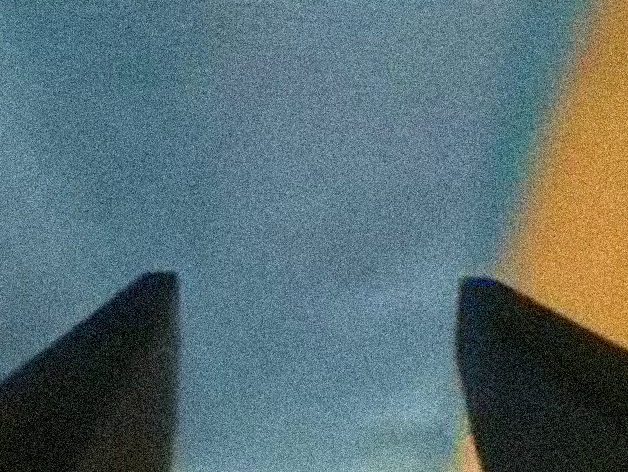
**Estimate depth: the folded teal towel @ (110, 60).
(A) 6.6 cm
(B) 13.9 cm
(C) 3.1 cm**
(B) 13.9 cm

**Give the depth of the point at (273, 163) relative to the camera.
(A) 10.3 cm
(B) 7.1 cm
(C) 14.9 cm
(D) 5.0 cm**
(C) 14.9 cm

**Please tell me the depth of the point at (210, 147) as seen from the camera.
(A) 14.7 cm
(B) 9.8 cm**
(A) 14.7 cm

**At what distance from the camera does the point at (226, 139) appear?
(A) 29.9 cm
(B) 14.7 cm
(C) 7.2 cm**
(B) 14.7 cm

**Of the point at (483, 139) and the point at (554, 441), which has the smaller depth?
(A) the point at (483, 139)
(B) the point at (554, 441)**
(B) the point at (554, 441)

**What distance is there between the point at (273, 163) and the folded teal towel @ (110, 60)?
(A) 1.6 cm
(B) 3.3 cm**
(B) 3.3 cm

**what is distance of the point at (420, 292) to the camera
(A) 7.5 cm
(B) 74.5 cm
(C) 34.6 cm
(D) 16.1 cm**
(D) 16.1 cm

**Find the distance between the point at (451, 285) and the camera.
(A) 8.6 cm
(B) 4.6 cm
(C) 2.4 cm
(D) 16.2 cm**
(D) 16.2 cm

